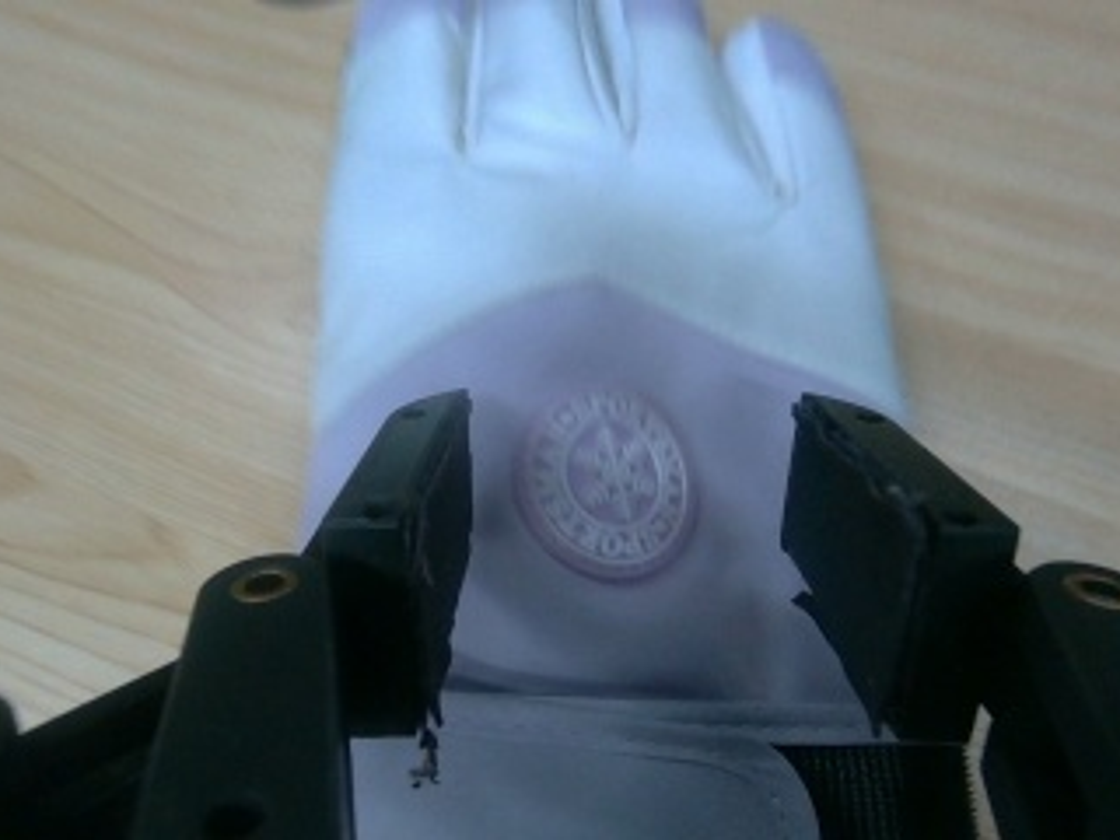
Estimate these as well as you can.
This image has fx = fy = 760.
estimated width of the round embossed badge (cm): 2.2
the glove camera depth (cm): 12.7
